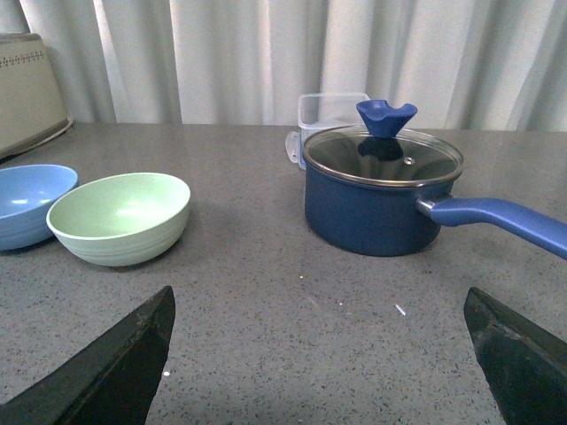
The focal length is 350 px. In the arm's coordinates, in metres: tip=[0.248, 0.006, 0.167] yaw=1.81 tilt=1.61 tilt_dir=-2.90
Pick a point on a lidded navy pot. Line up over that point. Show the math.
Lidded navy pot: pixel (372, 212)
Going straight down, the gripper lands: below the picture
Gap right in the picture ≈ 0.073 m
Gap up in the picture ≈ 0.223 m
Picture right, in the arm's axes = (cos(yaw), sin(yaw)) = (cos(1.81), sin(1.81)) = (-0.237, 0.972)
Picture up, in the arm's axes = (-sin(yaw), cos(yaw)) = (-0.972, -0.237)
Move = gap right × picture right + gap up × picture up = 0.073 × (-0.237, 0.972) + 0.223 × (-0.972, -0.237) = (-0.234, 0.018) m
Target = tip + move = (0.248, 0.006) + (-0.234, 0.018) = (0.014, 0.024) m
Distance to move = √((-0.234)² + 0.018²) = 0.235 m
Lined up before the move (within 0.02 m)? 0.235 ≥ 0.02, so no
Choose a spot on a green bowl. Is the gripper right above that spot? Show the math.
Green bowl: pixel (119, 218)
Going straight down, the gripper lands: below the picture
Gap right in the picture ≈ -0.203 m
Gap up in the picture ≈ 0.280 m
Picture right, in the arm's axes = (cos(yaw), sin(yaw)) = (cos(1.81), sin(1.81)) = (-0.237, 0.972)
Picture up, in the arm's axes = (-sin(yaw), cos(yaw)) = (-0.972, -0.237)
Move = gap right × picture right + gap up × picture up = -0.203 × (-0.237, 0.972) + 0.280 × (-0.972, -0.237) = (-0.224, -0.264) m
Target = tip + move = (0.248, 0.006) + (-0.224, -0.264) = (0.024, -0.258) m
Distance to move = √((-0.224)² + (-0.264)²) = 0.346 m
Lined up (within 0.02 m)? 0.346 ≥ 0.02, so no
